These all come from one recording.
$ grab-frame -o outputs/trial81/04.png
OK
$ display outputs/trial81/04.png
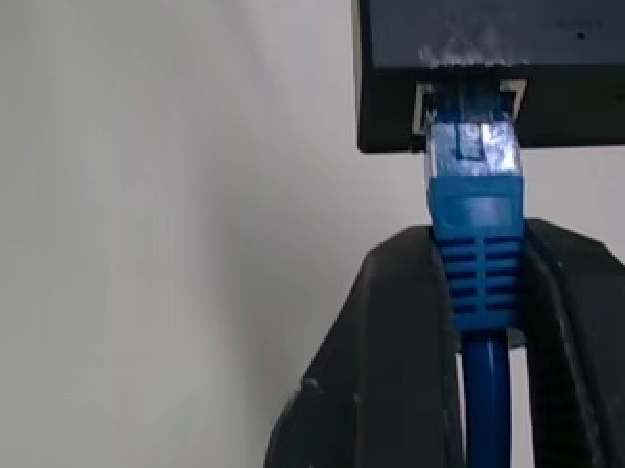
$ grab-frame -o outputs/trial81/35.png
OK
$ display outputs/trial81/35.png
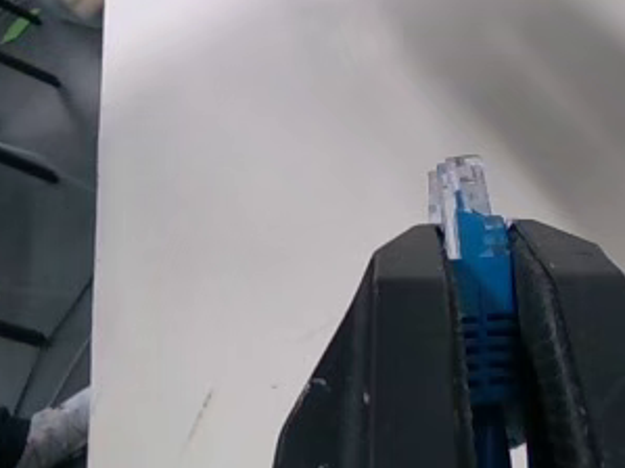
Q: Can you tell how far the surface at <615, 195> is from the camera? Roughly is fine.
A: 233 millimetres
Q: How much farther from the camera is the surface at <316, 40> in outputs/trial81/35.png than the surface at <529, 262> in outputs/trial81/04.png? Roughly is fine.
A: 267 millimetres
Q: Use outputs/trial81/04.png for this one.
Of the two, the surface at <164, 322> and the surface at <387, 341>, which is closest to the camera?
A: The surface at <387, 341>
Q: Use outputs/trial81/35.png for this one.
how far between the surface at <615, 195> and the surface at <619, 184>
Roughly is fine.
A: 4 millimetres
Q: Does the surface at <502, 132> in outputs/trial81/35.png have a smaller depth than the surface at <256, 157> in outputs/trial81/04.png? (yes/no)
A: No
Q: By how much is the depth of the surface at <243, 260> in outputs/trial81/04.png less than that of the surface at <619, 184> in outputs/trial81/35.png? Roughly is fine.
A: 51 millimetres
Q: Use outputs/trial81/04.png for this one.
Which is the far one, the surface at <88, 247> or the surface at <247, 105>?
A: The surface at <247, 105>
